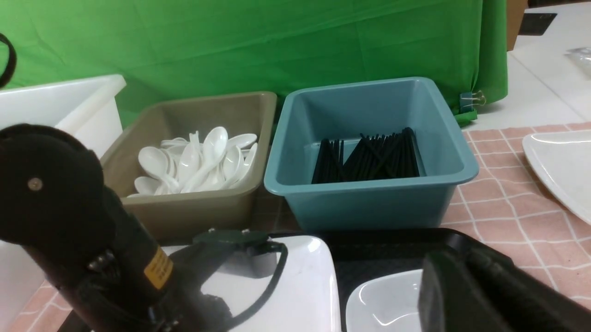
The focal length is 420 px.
From the lens, pixel <250, 58> is about 0.689 meters away.
The distance between the lens and pixel <22, 293> is 0.464 meters.
By my estimate, pixel <488, 21> is 0.650 meters from the camera.
The camera is separated from pixel <194, 22> by 0.662 meters.
